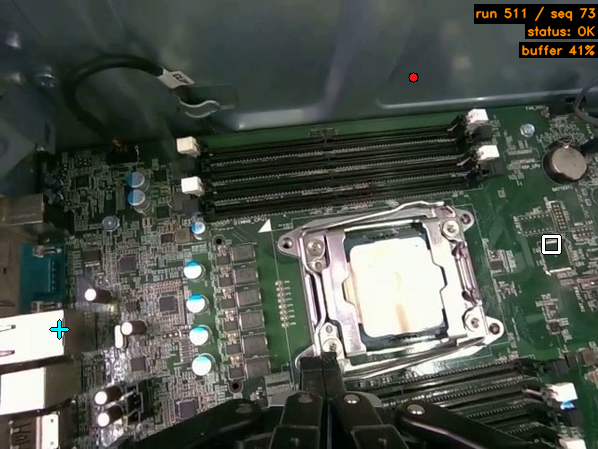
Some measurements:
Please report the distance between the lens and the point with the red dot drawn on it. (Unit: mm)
176

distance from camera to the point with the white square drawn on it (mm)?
195

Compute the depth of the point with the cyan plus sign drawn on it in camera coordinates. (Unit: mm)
136

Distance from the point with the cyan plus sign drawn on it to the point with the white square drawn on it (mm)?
233

